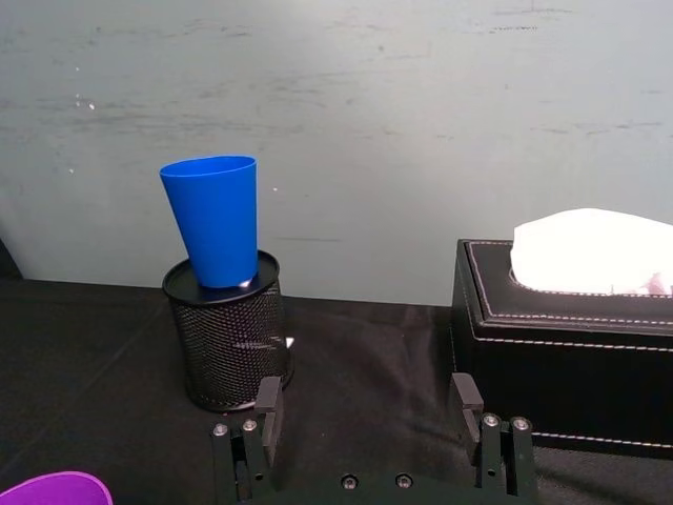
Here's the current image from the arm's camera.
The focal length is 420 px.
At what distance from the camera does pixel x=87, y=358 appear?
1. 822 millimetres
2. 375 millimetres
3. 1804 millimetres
2.
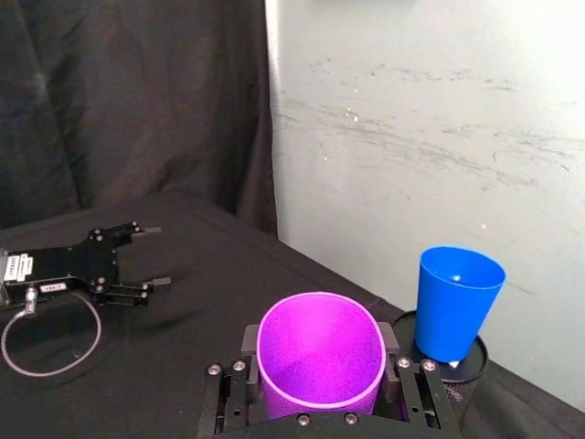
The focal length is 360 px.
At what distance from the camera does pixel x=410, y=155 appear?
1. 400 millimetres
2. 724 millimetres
2.
